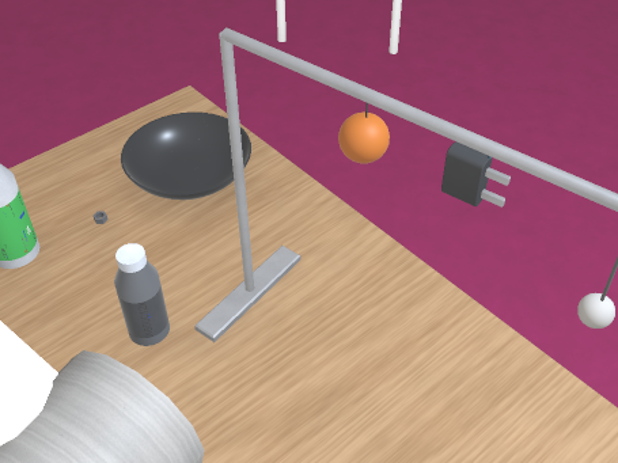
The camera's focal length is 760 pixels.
Between the surface at x=171, y=73 and the ball at pixel x=364, y=137, the one closer to the camera is the ball at pixel x=364, y=137.
Of the plug at pixel x=470, y=175 and the surface at x=215, y=158, the more distant from the viewpoint is the surface at x=215, y=158.
The nearer to the camera, of the surface at x=165, y=317 and the surface at x=159, y=395, is the surface at x=159, y=395.
The camera is separated from the surface at x=558, y=238 by one hundred eighty-nine centimetres.
